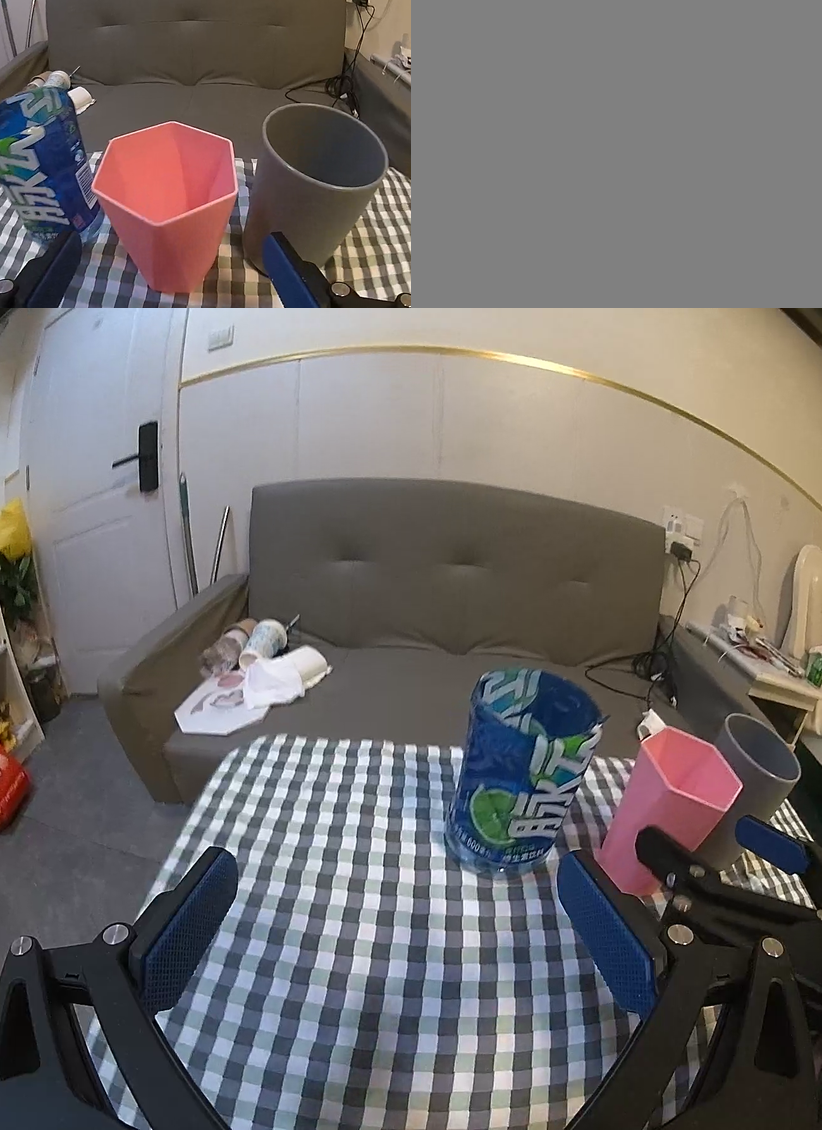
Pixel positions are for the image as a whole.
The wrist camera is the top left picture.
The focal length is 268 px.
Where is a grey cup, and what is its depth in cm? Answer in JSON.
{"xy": [316, 186], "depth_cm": 9.8}
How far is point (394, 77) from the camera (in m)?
0.73
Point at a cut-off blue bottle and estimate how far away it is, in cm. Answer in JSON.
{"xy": [42, 172], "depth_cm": 13.7}
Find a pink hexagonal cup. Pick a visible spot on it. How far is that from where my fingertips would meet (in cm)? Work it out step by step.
Where the fingertips would meet: at (175, 234), depth: about 12.9 cm
Pink hexagonal cup: at (168, 203), depth: about 16.7 cm
Ahead = object depth - fingertip depth = 16.7 - 12.9 = 3.8 cm
Right of the fingertips: about -0.4 cm
Down from the fingertips: about -0.9 cm
Distance = sqrt(ahead^2 + right^2 + down^2) = sqrt(3.8^2 + (-0.4)^2 + (-0.9)^2) = 3.9 cm
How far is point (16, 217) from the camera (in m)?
0.21
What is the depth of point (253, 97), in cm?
82.9
